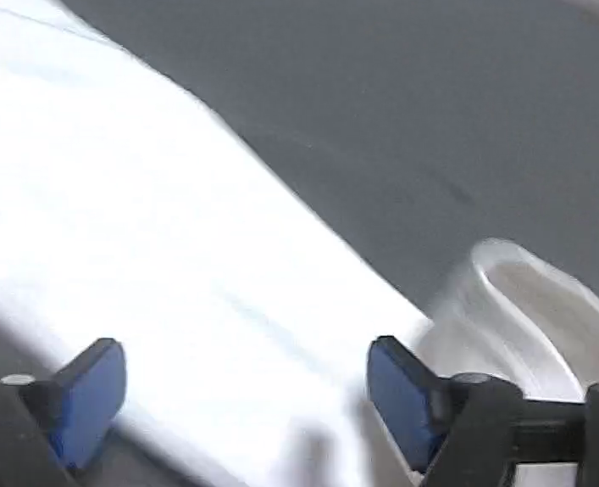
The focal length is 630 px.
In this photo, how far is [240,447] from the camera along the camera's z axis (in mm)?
158

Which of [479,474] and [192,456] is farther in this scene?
[192,456]

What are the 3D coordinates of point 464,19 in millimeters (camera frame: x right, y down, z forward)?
(109, -143, 388)

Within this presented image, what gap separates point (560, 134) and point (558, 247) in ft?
0.297

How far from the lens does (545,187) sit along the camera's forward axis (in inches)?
10.73

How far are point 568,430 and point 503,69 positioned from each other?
29.9 centimetres

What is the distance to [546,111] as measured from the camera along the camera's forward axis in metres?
0.322

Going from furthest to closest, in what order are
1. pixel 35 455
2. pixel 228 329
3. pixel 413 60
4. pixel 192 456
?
1. pixel 413 60
2. pixel 228 329
3. pixel 192 456
4. pixel 35 455

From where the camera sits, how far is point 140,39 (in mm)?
289

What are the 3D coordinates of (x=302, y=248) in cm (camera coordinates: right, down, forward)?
(0.1, 0.2, 21.0)

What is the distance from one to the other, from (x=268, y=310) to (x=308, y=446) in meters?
0.045

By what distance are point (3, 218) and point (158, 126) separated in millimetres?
72

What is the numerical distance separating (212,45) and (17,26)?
0.095 metres

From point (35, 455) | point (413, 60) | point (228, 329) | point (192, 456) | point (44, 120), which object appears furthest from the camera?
point (413, 60)

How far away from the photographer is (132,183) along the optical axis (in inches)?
8.41

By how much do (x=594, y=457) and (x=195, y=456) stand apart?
0.105 metres

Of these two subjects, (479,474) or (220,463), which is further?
(220,463)

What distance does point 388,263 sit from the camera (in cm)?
21.8

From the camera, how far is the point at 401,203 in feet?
0.795

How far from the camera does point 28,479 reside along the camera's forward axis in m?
0.066

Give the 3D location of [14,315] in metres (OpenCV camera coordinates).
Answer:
(-0.081, 0.021, 0.169)

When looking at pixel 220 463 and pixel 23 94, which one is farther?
pixel 23 94

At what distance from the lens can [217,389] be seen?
0.551 feet
